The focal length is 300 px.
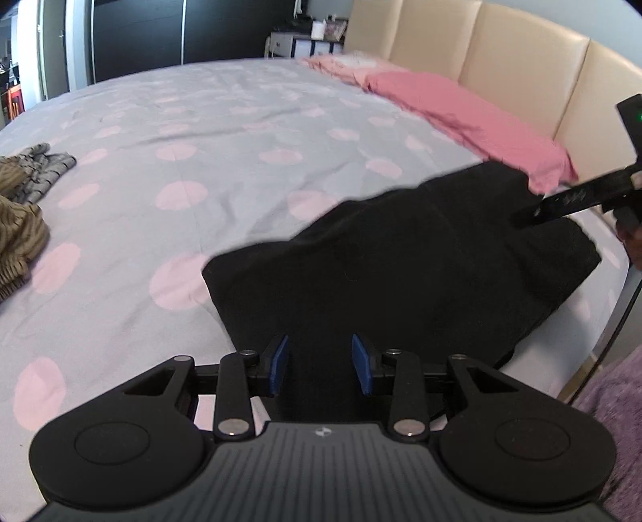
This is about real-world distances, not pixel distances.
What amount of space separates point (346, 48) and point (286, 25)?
706mm

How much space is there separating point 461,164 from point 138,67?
2.38 m

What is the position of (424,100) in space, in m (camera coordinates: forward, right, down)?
(0.814, 0.329, -0.542)

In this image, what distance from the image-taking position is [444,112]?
759 millimetres

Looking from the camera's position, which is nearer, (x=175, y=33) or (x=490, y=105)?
(x=490, y=105)

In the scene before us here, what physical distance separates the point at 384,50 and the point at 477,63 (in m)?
0.59

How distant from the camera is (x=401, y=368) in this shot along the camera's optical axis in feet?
0.29

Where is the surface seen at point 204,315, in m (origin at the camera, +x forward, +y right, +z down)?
(0.240, -0.100, 0.039)

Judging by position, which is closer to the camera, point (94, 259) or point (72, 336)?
point (72, 336)

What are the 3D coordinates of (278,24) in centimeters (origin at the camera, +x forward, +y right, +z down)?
(179.5, -35.0, -196.3)

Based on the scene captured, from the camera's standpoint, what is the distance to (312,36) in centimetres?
148.7

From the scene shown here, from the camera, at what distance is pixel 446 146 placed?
25.56 inches

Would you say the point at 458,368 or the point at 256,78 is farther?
the point at 256,78

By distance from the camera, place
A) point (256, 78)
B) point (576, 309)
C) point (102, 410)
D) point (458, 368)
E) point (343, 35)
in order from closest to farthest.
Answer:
point (102, 410)
point (458, 368)
point (576, 309)
point (256, 78)
point (343, 35)

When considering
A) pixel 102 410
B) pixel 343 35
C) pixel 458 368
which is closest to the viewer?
pixel 102 410

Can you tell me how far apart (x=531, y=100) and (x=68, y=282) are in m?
1.25

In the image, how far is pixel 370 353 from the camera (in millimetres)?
109

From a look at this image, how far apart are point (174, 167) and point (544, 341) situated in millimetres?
557

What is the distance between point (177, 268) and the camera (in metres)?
0.27

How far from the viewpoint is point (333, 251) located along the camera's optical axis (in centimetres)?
21.8

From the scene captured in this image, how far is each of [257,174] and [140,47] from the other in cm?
225.0

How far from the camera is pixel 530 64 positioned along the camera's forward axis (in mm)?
661

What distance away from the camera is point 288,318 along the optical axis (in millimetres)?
182
